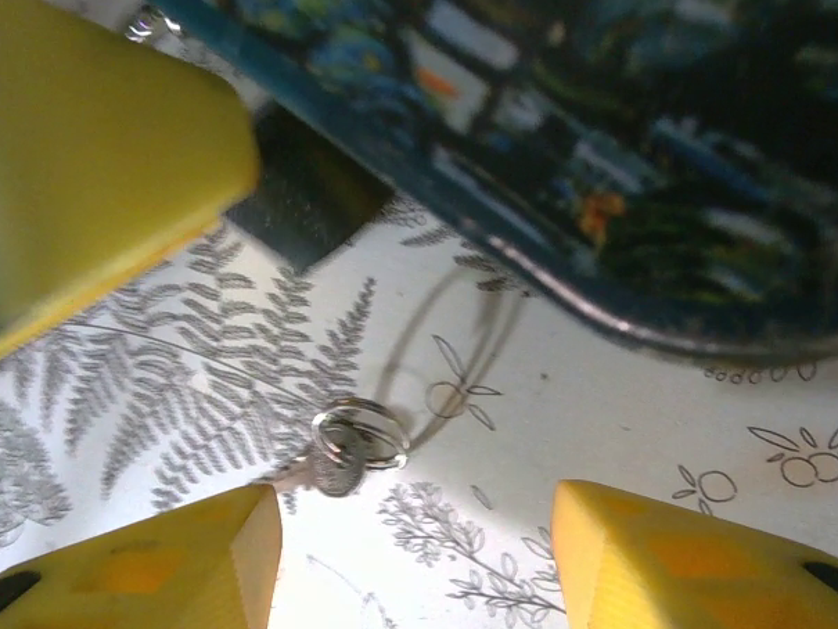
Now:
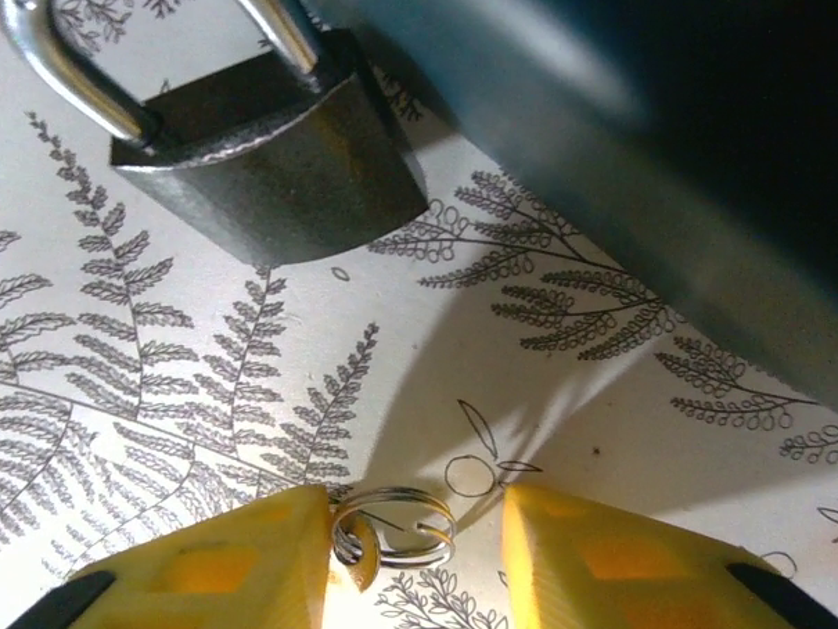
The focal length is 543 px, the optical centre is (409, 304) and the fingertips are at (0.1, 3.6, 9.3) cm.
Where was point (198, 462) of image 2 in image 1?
[256, 391]
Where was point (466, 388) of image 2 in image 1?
[438, 326]
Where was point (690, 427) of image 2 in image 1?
[621, 354]
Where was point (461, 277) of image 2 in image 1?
[432, 237]
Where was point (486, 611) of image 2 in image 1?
[464, 522]
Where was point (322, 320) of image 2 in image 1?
[336, 276]
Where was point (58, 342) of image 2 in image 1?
[174, 305]
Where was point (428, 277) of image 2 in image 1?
[408, 239]
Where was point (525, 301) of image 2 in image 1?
[478, 252]
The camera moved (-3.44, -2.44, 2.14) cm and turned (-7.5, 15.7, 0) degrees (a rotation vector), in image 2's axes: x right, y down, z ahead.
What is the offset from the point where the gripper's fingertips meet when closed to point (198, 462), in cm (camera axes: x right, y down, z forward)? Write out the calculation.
In image 1: (256, 391)
Lens distortion: small
Corrected for the turn = (256, 391) rotated by (7.5, -15.7, 0) degrees = (80, 325)
Parallax in y = 325 - 462 = -137 px
Pixels from centre = 325 - 304 = 21 px
Depth = (focal length * move down - pixels from centre * move ahead) / parallax = (543 * (-2.44) - 21 * 2.14) / (-137) = (-1324.92 - 44.94) / (-137) = -1369.86 / (-137) = 10.0 cm
Right of the camera = (x - centre x) * depth / focal length = (198 - 409) * 10.0 / 543 = -3.9 cm
Down from the camera = (y - centre y) * depth / focal length = (462 - 304) * 10.0 / 543 = 2.9 cm
From the fingertips = (right, down, depth) - fingertips = (-3.9, 2.9, 10.0) - (0.1, 3.6, 9.3) = (-4.0, -0.7, 0.7) cm
Between the fingers? maybe
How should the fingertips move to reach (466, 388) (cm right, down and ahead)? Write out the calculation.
In image 1: (438, 326)
Lens distortion: small
Corrected for the turn = (438, 326) rotated by (7.5, -15.7, 0) degrees = (287, 254)
Parallax in x = 287 - 466 = -179 px
Pixels from centre = 287 - 409 = -122 px
Depth = (focal length * move right - pixels from centre * move ahead) / parallax = (543 * (-3.44) - (-122) * 2.14) / (-179) = (-1867.92 - (-261.08)) / (-179) = -1606.84 / (-179) = 9.0 cm
Right of the camera = (x - centre x) * depth / focal length = (466 - 409) * 9.0 / 543 = 0.9 cm
Down from the camera = (y - centre y) * depth / focal length = (388 - 304) * 9.0 / 543 = 1.4 cm
From the fingertips = (right, down, depth) - fingertips = (0.9, 1.4, 9.0) - (0.1, 3.6, 9.3) = (0.8, -2.2, -0.3) cm
Between the fingers? no
